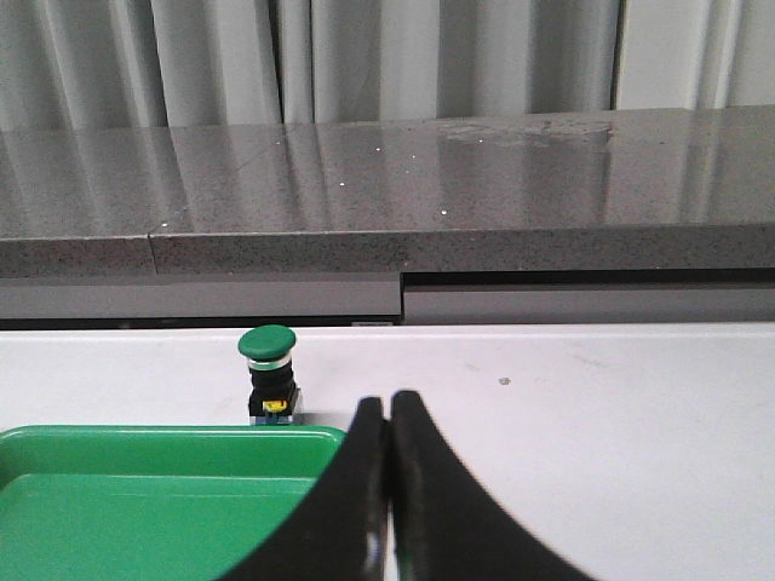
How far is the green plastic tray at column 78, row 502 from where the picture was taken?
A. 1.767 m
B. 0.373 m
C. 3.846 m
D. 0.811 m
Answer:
B.
